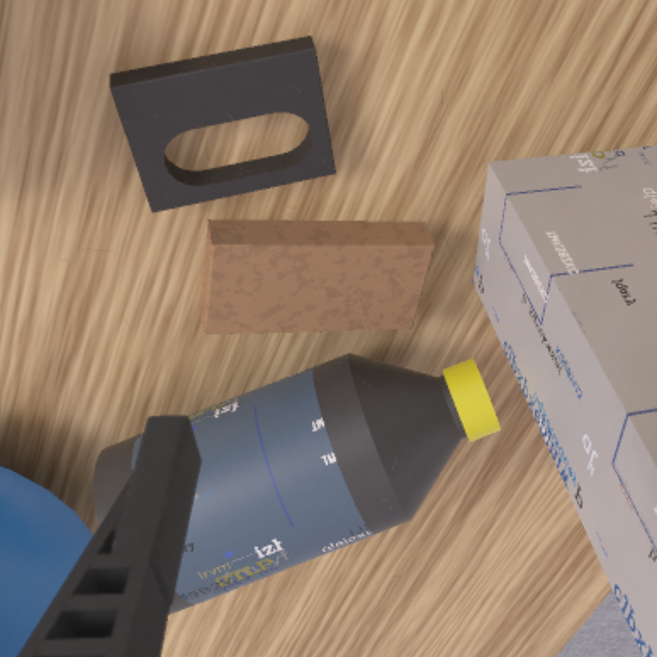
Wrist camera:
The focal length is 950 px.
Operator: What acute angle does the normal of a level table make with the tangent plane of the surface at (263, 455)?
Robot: 24°
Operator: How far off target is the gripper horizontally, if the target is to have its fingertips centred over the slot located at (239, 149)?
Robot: 5.6 cm
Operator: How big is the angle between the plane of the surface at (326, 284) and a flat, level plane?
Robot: 0°
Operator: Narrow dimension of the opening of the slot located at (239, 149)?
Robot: 2.1 cm
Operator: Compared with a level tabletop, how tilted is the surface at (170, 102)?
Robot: 0°
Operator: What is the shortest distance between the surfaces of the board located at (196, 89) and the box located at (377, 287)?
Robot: 1.3 cm
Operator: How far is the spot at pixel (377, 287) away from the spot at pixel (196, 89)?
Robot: 10.1 cm
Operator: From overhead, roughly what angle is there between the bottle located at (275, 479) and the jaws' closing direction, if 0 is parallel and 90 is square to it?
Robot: 13°
